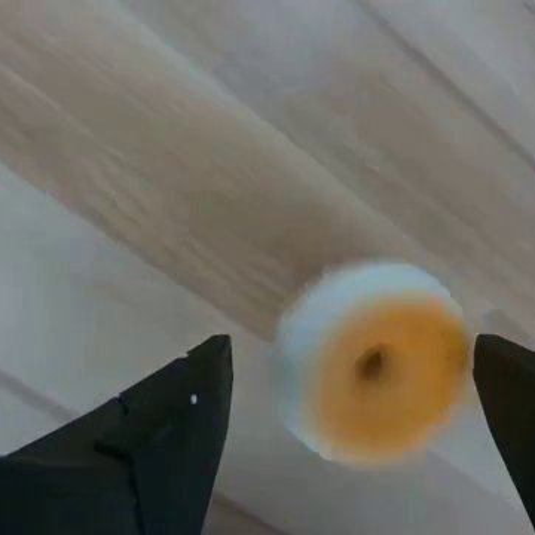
Q1. To center the small orange-iced donut seen at (375, 361) on the gripper's axis, what sideways and vertical motion is required?
A1. right: 0.5 cm, down: 0.5 cm

